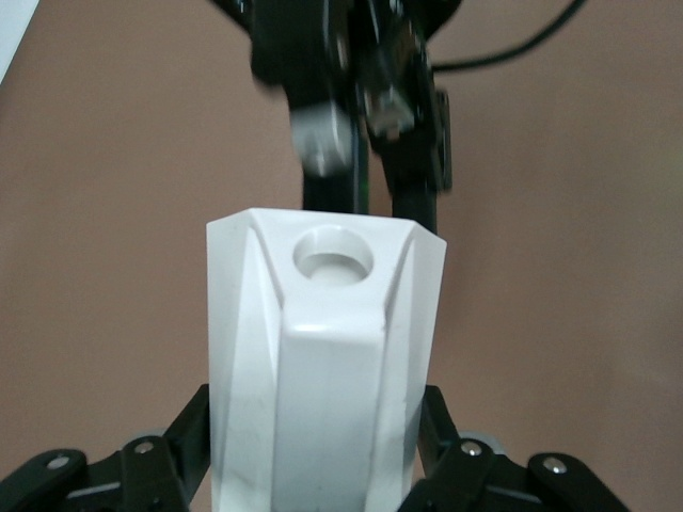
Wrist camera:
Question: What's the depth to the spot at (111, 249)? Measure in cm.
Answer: 50.8 centimetres.

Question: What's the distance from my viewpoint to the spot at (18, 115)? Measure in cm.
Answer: 52.8 centimetres.

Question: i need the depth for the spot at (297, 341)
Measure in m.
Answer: 0.111 metres.

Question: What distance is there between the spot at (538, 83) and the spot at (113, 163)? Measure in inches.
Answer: 22.0 inches.

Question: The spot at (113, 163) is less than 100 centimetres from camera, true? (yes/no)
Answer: Yes.

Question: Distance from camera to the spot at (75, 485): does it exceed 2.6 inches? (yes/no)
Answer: Yes.

